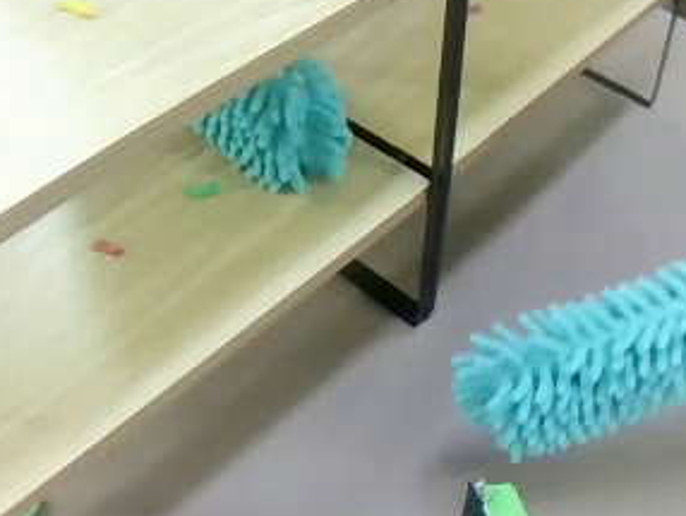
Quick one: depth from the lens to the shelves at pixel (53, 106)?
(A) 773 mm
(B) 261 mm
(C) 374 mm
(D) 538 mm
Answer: (C)
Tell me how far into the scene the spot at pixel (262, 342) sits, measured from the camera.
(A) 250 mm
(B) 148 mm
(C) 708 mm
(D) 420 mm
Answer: (C)
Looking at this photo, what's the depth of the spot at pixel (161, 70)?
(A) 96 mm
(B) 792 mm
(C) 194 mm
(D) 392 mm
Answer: (D)
